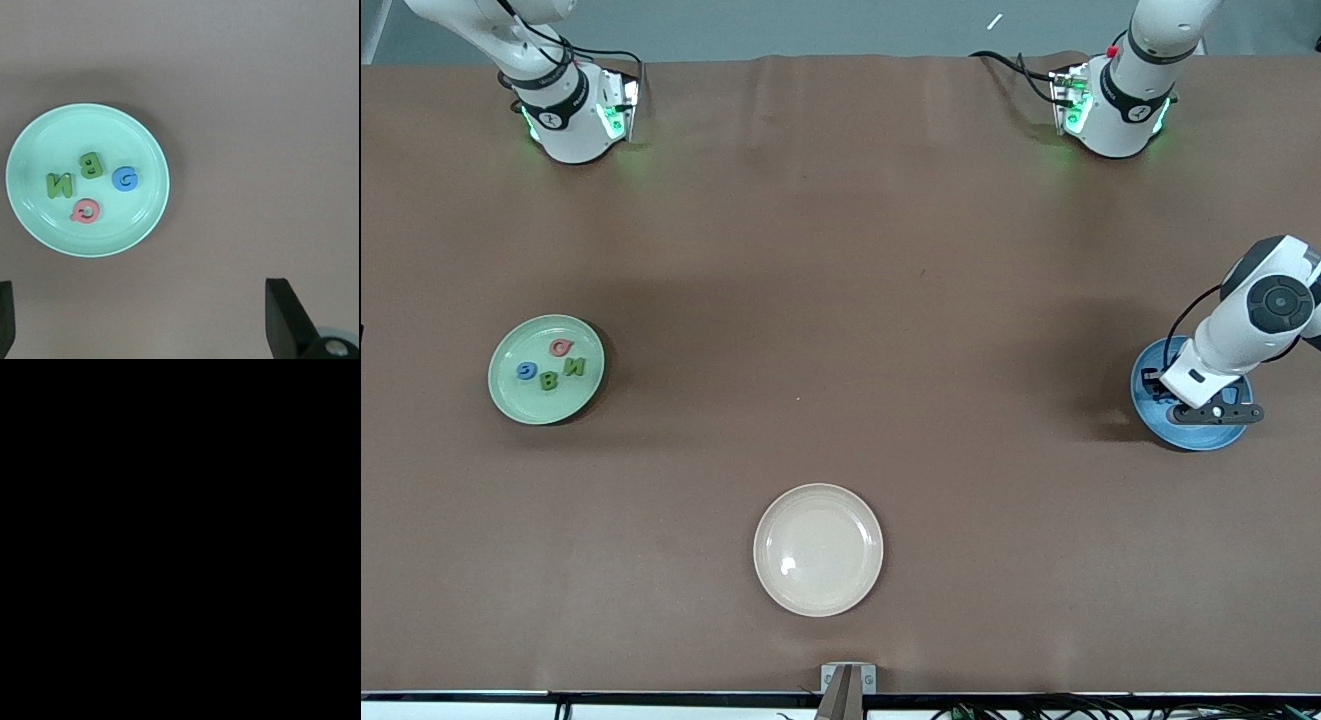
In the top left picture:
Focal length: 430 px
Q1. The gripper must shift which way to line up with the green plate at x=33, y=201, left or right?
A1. left

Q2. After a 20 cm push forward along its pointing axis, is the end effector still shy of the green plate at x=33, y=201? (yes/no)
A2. yes

